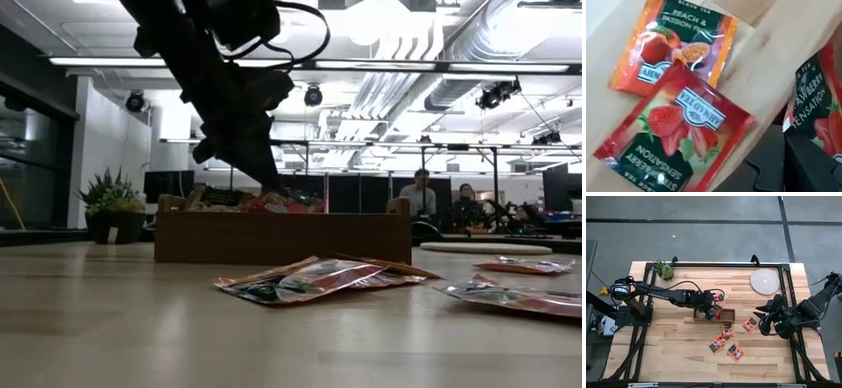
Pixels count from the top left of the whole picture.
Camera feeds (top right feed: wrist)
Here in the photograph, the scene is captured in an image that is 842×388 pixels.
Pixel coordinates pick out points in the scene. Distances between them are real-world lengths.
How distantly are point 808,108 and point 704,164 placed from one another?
8.3cm

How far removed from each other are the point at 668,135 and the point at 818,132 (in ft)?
0.31

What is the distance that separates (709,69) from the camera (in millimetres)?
194

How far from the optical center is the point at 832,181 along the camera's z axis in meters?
0.06

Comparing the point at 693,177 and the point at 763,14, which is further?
the point at 763,14

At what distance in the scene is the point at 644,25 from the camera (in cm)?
20.1

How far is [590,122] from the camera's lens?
0.622ft

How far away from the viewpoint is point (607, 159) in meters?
0.18

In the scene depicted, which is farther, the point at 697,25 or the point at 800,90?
the point at 697,25

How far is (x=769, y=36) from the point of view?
203mm

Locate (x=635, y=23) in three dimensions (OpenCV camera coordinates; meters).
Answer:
(-0.053, -0.050, 0.203)

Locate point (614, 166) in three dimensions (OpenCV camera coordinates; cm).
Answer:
(-5.7, 4.2, 17.6)

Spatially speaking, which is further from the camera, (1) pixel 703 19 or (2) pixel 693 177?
(1) pixel 703 19

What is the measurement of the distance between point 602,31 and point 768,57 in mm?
116

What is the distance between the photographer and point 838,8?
0.21 m

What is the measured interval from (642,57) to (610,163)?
0.07m

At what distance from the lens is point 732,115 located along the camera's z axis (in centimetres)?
18.4

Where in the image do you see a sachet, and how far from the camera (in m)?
[824, 121], 0.124 m
